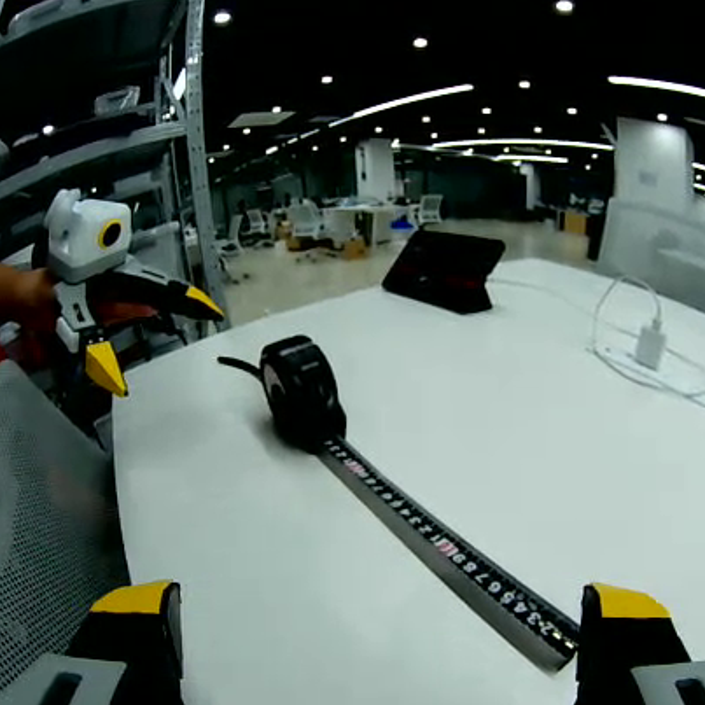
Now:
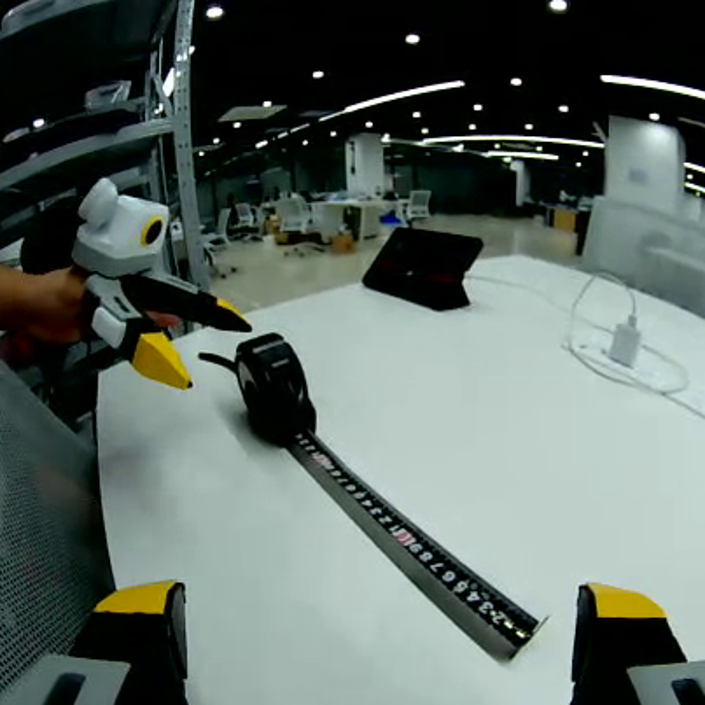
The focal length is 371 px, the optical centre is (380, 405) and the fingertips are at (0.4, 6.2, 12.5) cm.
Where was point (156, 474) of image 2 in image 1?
[174, 479]
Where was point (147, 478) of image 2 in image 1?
[165, 482]
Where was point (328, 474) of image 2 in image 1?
[361, 482]
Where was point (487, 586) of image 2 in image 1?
[534, 596]
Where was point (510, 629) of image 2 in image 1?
[559, 639]
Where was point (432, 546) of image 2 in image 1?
[477, 557]
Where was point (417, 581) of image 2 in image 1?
[457, 590]
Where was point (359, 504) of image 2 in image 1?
[396, 513]
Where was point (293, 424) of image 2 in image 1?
[322, 430]
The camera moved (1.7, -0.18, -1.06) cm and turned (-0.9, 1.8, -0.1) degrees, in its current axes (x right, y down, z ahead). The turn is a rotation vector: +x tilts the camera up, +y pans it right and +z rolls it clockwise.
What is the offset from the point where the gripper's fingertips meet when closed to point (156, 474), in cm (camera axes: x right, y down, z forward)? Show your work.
Match in image 1: (174, 479)
Lens distortion: too large to triangulate
Depth ≈ 28.4 cm
Right of the camera ≈ -20.0 cm
Down from the camera ≈ 6.2 cm
From the fingertips = (right, down, depth) − fingertips = (-20.0, 6.2, 28.4) − (0.4, 6.2, 12.5) = (-20.4, 0.0, 15.9) cm
Between the fingers? no
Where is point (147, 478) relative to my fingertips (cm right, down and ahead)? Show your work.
Match in image 1: (165, 482)
Lens distortion: too large to triangulate
Depth ≈ 28.1 cm
Right of the camera ≈ -20.8 cm
Down from the camera ≈ 6.6 cm
From the fingertips = (right, down, depth) − fingertips = (-20.8, 6.6, 28.1) − (0.4, 6.2, 12.5) = (-21.2, 0.4, 15.6) cm
Between the fingers? no
